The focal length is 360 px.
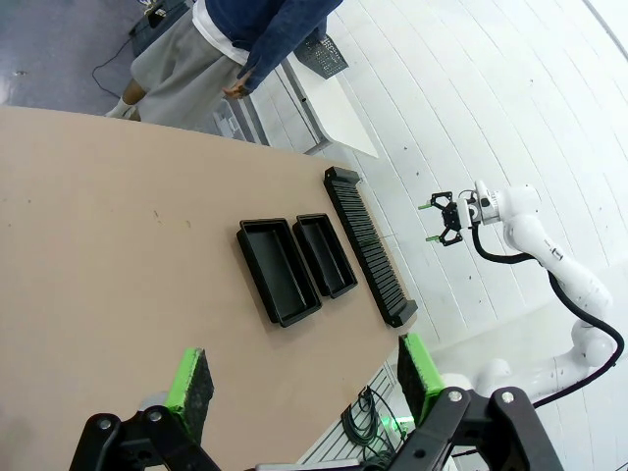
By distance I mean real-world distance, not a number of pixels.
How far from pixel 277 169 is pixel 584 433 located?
237.4 cm

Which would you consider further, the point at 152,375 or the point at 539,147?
the point at 539,147

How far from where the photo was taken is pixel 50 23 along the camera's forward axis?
4.216 feet

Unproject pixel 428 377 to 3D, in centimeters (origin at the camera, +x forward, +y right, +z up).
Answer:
(10.1, 3.6, -4.3)

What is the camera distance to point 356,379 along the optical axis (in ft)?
2.307

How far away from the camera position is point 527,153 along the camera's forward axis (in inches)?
64.59

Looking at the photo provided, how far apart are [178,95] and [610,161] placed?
2.097 metres

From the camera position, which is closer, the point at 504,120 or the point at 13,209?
the point at 13,209

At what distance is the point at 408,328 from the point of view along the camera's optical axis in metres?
1.068

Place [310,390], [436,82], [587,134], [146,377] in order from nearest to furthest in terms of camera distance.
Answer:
[146,377], [310,390], [587,134], [436,82]

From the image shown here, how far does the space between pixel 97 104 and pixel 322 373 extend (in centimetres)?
164.8

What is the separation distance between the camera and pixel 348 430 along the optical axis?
2.705 feet

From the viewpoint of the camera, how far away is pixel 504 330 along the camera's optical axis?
1.797m

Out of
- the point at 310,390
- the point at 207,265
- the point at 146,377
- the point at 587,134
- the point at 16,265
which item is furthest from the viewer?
the point at 587,134

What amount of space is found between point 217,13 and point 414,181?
1424 mm

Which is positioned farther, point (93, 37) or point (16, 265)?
point (93, 37)

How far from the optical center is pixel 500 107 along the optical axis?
1.684 metres

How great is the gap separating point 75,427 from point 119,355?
0.101m

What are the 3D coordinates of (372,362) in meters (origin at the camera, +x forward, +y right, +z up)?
(0.782, 0.136, -0.282)

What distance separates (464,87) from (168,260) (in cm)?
191.4

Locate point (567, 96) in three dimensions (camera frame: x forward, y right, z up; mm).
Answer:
(1471, 1389, 787)

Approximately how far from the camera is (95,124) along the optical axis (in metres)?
0.427

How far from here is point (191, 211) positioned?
531 mm
